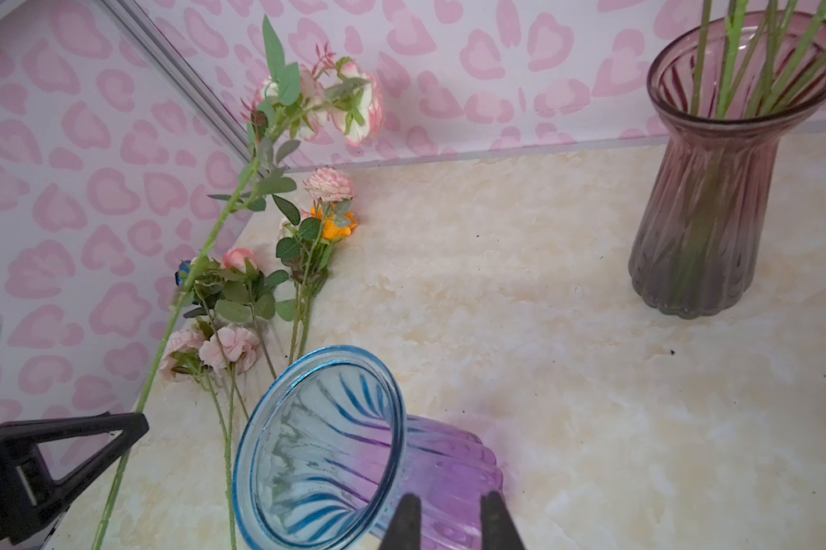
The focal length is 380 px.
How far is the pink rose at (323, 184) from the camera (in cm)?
55.1
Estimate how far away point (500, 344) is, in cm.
42.3
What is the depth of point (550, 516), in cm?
32.7
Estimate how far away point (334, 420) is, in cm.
22.9
